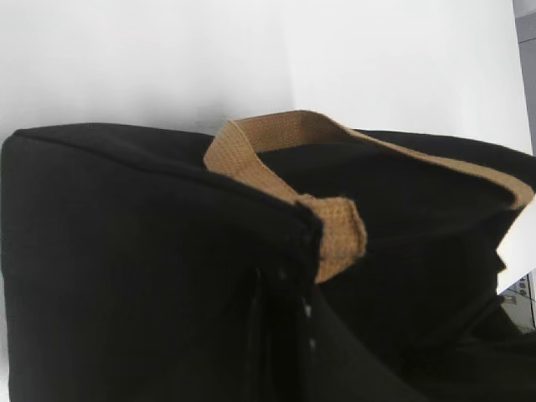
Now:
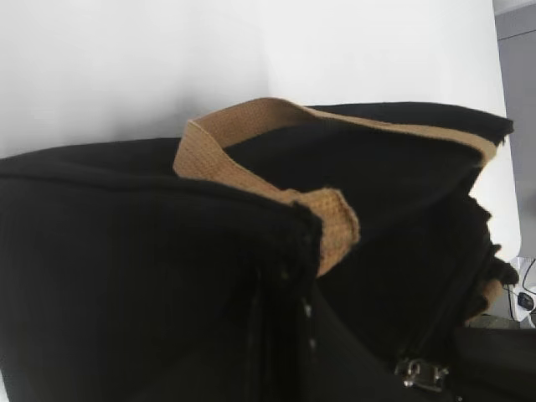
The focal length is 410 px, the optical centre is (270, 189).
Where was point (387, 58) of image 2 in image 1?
[402, 61]
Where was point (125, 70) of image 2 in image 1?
[144, 79]
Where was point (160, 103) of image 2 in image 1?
[178, 110]
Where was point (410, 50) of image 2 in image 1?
[426, 53]
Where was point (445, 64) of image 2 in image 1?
[462, 66]
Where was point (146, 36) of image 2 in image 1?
[164, 45]
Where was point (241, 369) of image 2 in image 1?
on the gripper
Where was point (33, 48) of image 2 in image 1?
[55, 58]
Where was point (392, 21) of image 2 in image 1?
[407, 24]
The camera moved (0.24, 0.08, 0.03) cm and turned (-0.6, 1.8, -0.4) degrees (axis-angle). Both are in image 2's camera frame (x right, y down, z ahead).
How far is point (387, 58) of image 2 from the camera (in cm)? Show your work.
Same point in image 1: (402, 61)
Lens distortion: small
Without the rotation = (402, 61) rotated by (0.6, -1.8, 0.4) degrees = (389, 58)
Shift in x = 389 − 387 = 2 px, too small to triangulate
Depth by eye ≈ 36.1 cm
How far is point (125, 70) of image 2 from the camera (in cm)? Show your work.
Same point in image 1: (144, 79)
Lens distortion: small
Without the rotation = (144, 79) rotated by (0.6, -1.8, 0.4) degrees = (130, 72)
Shift in x = 130 − 125 = 5 px, too small to triangulate
Depth by eye ≈ 21.3 cm
